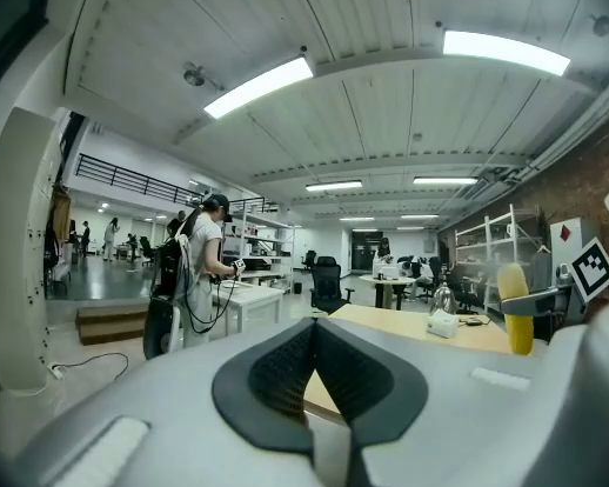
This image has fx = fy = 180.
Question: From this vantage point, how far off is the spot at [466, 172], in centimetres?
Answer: 259.2 centimetres.

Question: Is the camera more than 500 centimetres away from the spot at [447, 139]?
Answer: Nope.

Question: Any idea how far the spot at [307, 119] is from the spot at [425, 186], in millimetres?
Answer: 3287 millimetres.

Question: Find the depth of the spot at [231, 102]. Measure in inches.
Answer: 52.3 inches.

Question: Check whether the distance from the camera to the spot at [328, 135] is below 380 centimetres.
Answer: Yep.

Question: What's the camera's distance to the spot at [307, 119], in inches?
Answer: 78.8 inches.

